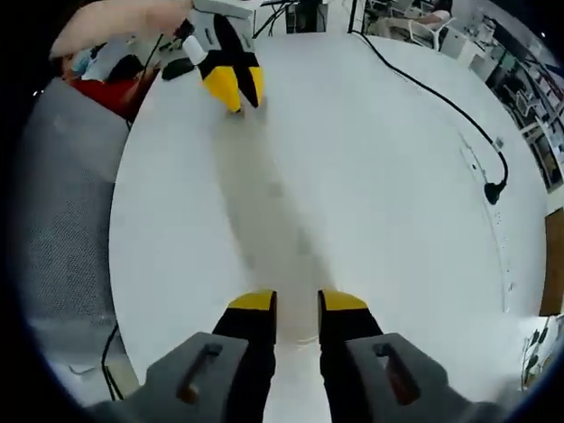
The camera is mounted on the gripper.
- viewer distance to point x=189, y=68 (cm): 30
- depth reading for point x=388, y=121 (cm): 22
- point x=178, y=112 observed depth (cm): 26
